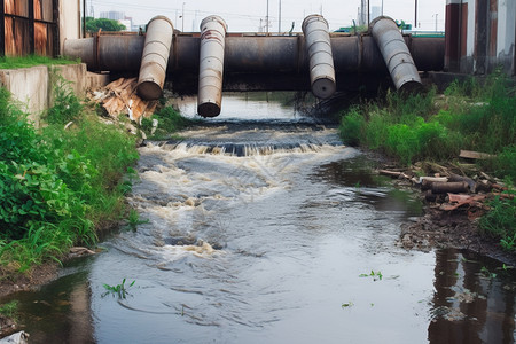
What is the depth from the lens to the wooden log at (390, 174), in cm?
1121.9
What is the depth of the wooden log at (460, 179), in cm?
935.2
